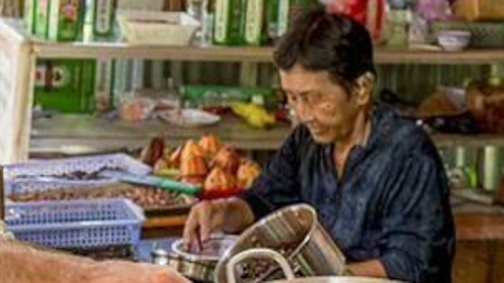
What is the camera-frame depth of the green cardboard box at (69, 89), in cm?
630.5
